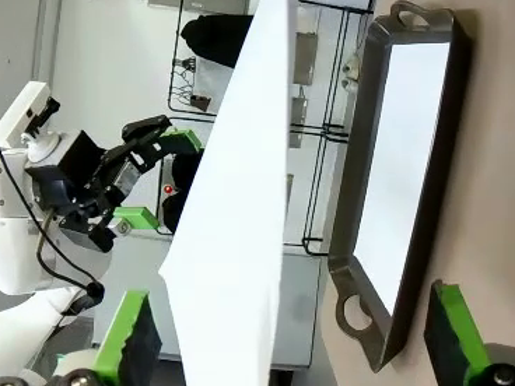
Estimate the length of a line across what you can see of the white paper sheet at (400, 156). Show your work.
Real size ≈ 30.7 cm
Edge pixels: (376, 289), (421, 43)
Size in pixels = √((421 - 376)² + (289 - 43)²) = 250 px
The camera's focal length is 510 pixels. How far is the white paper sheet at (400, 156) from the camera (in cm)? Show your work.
Depth = focal length · real size / size in pixels = 510 · 30.7 / 250 = 62.6 cm
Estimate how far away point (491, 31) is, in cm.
41.9
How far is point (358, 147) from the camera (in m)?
0.718
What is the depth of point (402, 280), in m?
0.474
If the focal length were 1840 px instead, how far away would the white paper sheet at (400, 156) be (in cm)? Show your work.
Depth = focal length · real size / size in pixels = 1840 · 30.7 / 250 = 226.0 cm
